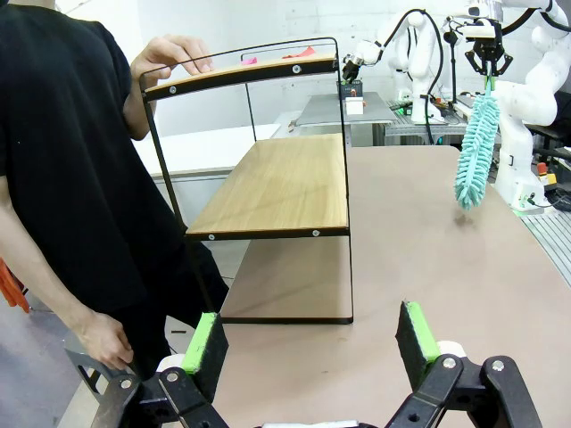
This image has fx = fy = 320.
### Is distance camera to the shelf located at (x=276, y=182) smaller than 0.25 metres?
no

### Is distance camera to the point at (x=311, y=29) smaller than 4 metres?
yes

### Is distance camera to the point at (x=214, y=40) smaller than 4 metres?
yes

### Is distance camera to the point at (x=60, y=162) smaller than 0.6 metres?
yes

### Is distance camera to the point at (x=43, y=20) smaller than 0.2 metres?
no

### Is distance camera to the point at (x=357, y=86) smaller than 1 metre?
no

